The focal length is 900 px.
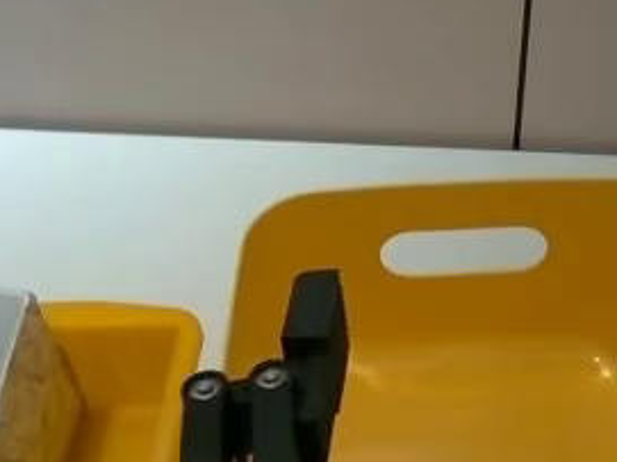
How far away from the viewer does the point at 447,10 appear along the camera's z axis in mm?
529

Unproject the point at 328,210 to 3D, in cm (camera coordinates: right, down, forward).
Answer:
(1.0, -0.9, 41.3)

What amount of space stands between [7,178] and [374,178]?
23.1 cm

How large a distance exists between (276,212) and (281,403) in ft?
0.831

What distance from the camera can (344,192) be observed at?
409 mm

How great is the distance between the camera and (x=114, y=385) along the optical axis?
1.516 feet

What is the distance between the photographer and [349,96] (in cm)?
59.3

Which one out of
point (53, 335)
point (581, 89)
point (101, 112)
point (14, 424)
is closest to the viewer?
point (14, 424)

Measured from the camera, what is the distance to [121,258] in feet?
1.835

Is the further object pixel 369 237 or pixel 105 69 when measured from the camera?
pixel 105 69

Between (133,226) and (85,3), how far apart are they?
13.7 cm

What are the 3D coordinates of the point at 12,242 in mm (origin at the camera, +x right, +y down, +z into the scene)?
(-173, 6, 572)

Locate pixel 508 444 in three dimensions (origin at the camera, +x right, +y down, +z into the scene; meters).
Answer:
(0.101, 0.109, 0.447)

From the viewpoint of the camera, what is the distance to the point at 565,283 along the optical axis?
45.1 centimetres

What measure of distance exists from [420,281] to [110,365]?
153 mm

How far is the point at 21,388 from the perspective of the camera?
38.6 centimetres

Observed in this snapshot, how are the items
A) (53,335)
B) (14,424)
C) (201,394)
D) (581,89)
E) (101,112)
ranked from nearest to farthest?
(201,394)
(14,424)
(53,335)
(581,89)
(101,112)

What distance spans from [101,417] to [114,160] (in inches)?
7.83

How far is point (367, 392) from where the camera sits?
1.546 ft

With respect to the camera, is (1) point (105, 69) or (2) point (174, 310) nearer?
(2) point (174, 310)

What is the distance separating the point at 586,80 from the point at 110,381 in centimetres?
33.3

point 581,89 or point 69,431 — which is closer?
point 69,431

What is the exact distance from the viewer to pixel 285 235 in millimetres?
413
